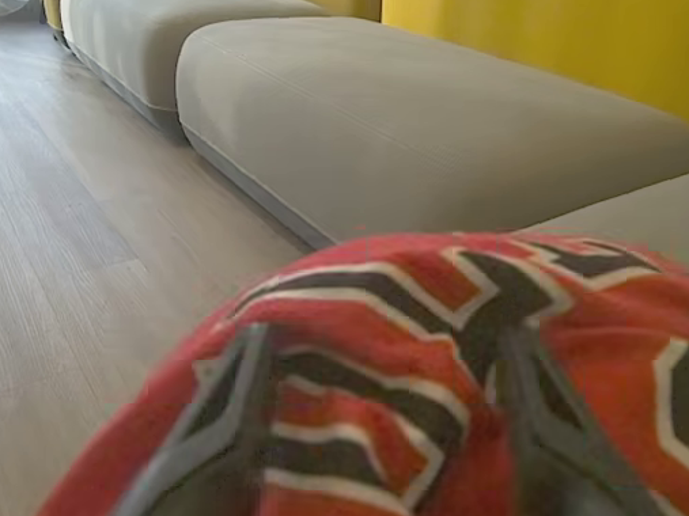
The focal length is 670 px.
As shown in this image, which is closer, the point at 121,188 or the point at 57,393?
the point at 57,393

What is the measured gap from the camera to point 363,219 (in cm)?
105.9

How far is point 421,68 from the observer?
47.91 inches

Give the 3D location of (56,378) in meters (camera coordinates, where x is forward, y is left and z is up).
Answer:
(1.004, 0.417, -0.175)

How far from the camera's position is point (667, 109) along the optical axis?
44.74 inches

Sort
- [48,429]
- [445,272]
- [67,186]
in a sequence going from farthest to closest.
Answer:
[67,186] → [48,429] → [445,272]

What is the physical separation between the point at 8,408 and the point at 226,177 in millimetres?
839

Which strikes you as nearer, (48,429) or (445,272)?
(445,272)

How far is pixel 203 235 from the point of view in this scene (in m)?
1.40

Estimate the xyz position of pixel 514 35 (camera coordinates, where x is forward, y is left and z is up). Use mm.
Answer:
(1424, -368, 483)

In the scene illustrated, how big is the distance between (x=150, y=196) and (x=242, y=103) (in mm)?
354

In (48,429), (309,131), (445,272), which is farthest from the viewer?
(309,131)

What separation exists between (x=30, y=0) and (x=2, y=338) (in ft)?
9.26

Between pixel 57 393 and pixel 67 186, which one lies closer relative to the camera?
pixel 57 393

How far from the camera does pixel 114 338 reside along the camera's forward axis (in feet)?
3.56

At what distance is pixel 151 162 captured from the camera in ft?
5.73

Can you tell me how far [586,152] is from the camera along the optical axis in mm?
932

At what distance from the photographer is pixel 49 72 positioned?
97.28 inches

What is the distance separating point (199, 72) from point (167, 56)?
0.25 meters

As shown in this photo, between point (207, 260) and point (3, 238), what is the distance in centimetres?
42.1

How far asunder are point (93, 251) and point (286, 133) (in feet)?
1.47

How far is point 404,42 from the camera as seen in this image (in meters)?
1.43

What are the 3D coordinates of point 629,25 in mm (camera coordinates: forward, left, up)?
(1186, -524, 431)
